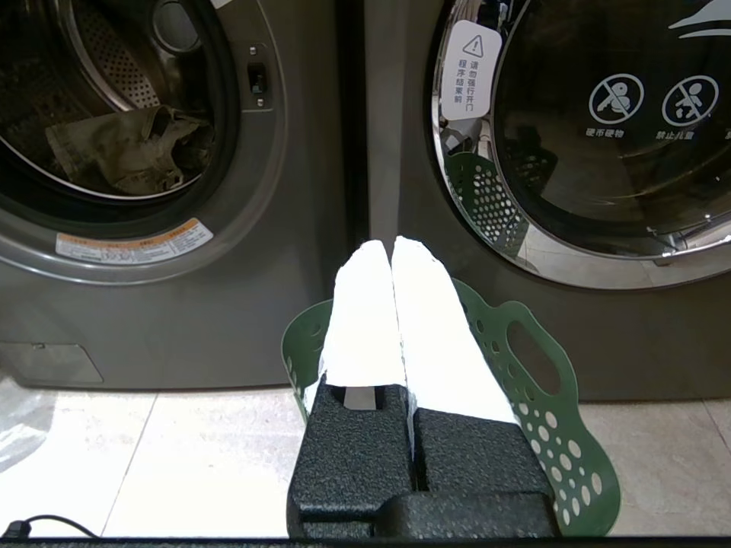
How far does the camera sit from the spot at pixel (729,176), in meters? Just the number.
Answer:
0.618
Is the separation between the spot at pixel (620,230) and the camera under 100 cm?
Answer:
yep
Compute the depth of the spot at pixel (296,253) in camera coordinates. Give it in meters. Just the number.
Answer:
0.740
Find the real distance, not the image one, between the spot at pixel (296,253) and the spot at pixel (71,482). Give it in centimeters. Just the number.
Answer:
55.9
